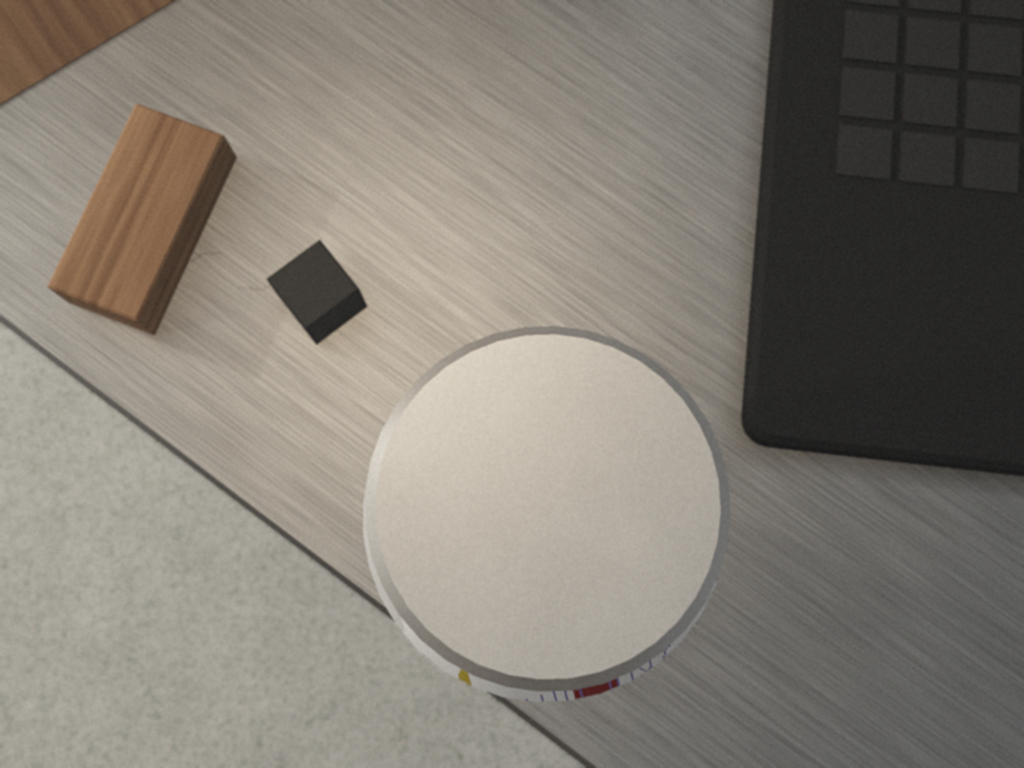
- farther one between the block at (144, 219) and the jar at (546, 513): the block
- point-to-point distance the surface at (845, 83)–the block at (144, 219): 21.4 cm
- estimated 3D distance, the jar at (546, 513) to the cube at (318, 292): 16.5 cm
